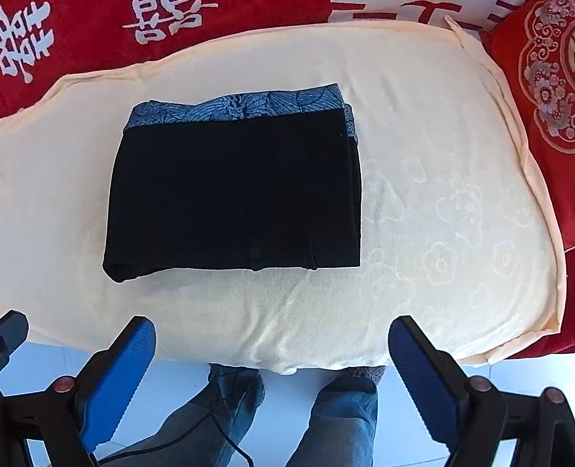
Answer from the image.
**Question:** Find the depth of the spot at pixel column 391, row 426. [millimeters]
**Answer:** Roughly 754mm from the viewpoint.

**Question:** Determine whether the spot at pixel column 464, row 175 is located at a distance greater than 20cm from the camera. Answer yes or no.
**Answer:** Yes

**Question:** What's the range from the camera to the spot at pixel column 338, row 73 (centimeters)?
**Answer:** 39.6cm or so.

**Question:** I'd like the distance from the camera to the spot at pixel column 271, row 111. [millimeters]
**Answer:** 309mm.

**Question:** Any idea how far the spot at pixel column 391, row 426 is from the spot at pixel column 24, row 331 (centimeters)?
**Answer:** My estimate is 95.2cm.

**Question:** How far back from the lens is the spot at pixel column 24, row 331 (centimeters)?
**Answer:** 10.7cm, roughly.

